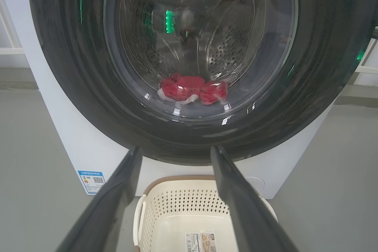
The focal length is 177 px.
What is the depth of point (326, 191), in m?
0.633
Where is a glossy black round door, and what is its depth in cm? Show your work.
Pixel: (64, 86)
Endpoints: (57, 80), (348, 80)
Size in pixels = 348 − 57 = 291 px
True size ≈ 47.7 cm
Distance from the camera = focal length × true size ÷ size in pixels = 177 × 47.7 ÷ 291 = 29.0 cm
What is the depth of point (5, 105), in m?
1.052
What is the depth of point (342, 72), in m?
0.263
